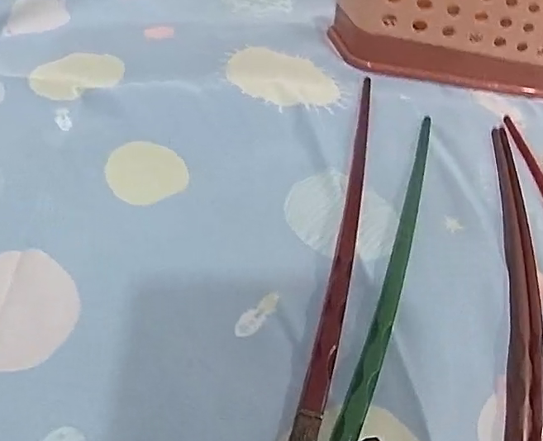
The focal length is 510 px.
depth reading for point (52, 73) (cm) = 24.6
range to point (326, 41) (cm) = 31.0
sensor-to-point (196, 210) distance (cm) = 18.7
Euclidean point (52, 73)–point (326, 41) (cm) = 16.7
measured distance point (109, 252) to point (196, 210) (cm) = 3.7
camera-nearest of point (418, 159) and point (109, 252) = point (109, 252)
